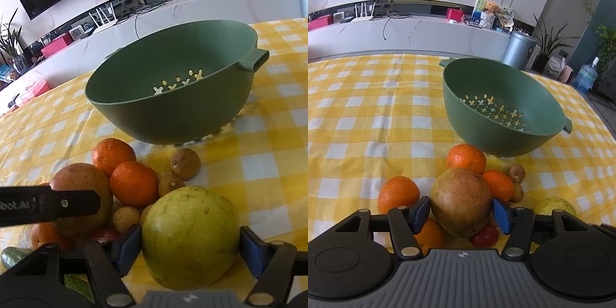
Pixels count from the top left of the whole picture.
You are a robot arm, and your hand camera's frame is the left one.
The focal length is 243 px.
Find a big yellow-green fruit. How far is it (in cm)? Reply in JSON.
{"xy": [190, 237], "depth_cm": 11.2}
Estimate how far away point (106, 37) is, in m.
1.468
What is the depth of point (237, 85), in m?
0.197
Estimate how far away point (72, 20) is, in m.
1.551
